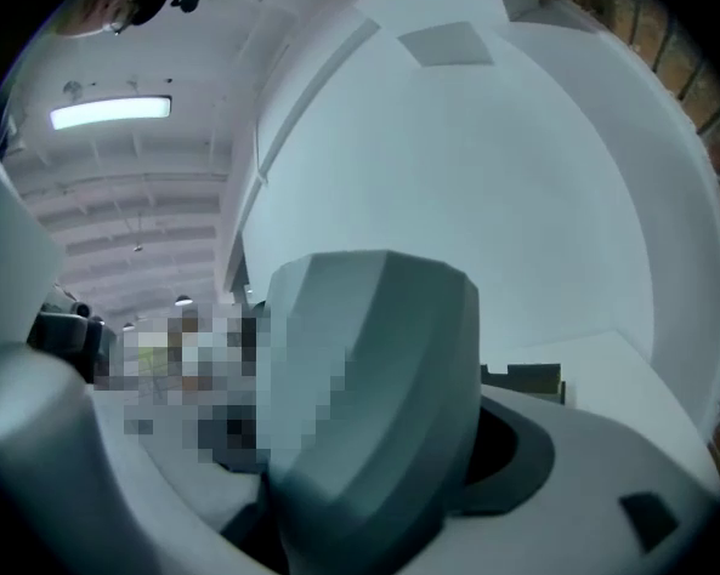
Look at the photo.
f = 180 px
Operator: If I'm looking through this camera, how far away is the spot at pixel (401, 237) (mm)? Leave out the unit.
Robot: 509
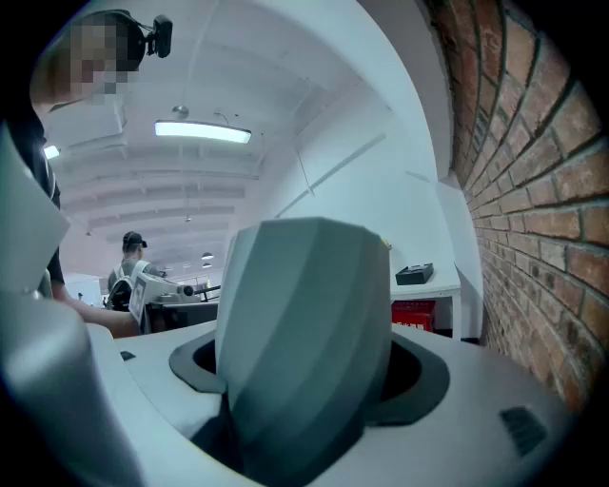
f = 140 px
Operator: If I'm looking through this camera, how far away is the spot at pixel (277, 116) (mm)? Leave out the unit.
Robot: 1627
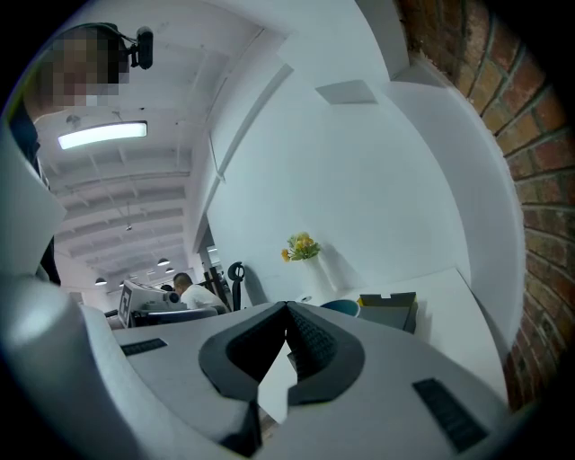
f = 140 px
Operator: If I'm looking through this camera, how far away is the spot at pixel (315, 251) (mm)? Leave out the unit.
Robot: 582
